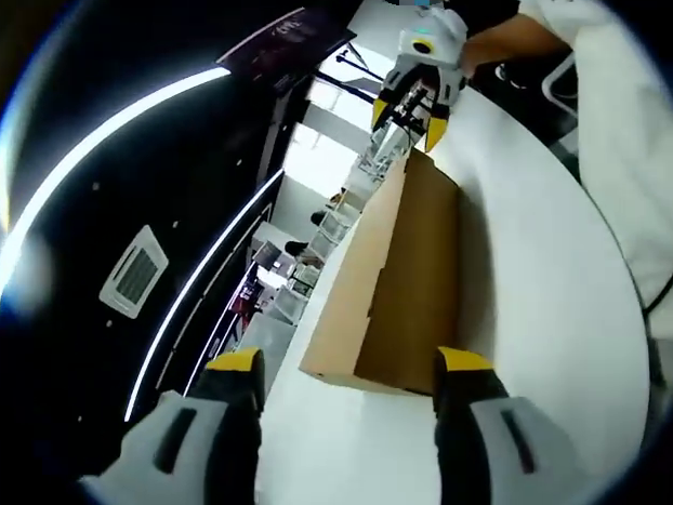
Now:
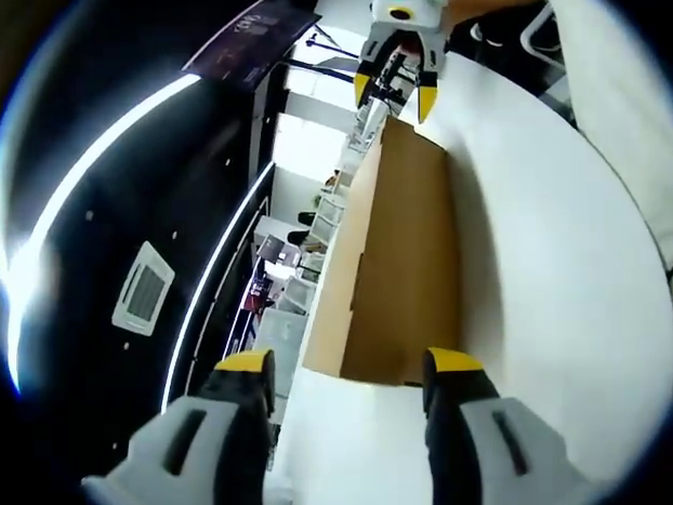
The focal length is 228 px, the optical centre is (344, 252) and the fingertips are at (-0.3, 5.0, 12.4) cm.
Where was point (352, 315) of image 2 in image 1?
[369, 321]
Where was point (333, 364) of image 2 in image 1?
[345, 365]
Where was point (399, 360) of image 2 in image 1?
[402, 366]
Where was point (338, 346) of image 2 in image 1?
[351, 349]
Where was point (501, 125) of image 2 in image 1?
[512, 168]
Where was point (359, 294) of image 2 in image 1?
[377, 304]
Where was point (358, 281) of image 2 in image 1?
[377, 292]
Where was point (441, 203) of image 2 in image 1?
[449, 233]
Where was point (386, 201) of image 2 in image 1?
[401, 225]
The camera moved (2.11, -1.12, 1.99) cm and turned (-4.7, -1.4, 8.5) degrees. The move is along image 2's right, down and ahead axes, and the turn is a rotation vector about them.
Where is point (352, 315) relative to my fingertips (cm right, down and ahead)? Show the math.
Match in image 1: (369, 321)
Lens distortion: small
Without the rotation = (369, 321) rotated by (4.7, 1.4, -8.5) degrees = (382, 297)
Disparity in x = 382 - 352 = 30 px
Pixels from centre = 382 - 344 = 38 px
Depth = (focal length · move right - pixels from centre · move ahead) / disparity = (228 · 2.11 - 38 · 1.99) / 30 = (481.08 - 75.62) / 30 = 405.46 / 30 = 13.5 cm
Right of the camera = (x - centre x) · depth / focal length = (352 - 344) · 13.5 / 228 = 0.5 cm
Down from the camera = (y - centre y) · depth / focal length = (315 - 252) · 13.5 / 228 = 3.7 cm
From the fingertips = (right, down, depth) - fingertips = (0.5, 3.7, 13.5) - (-0.3, 5.0, 12.4) = (0.8, -1.3, 1.1) cm
Between the fingers? maybe
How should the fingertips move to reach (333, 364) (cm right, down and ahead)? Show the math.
Match in image 1: (345, 365)
Lens distortion: too large to triangulate
Depth ≈ 13.6 cm
Right of the camera ≈ -0.7 cm
Down from the camera ≈ 7.3 cm
From the fingertips = (right, down, depth) - fingertips = (-0.7, 7.3, 13.6) - (-0.3, 5.0, 12.4) = (-0.4, 2.3, 1.2) cm
Between the fingers? no
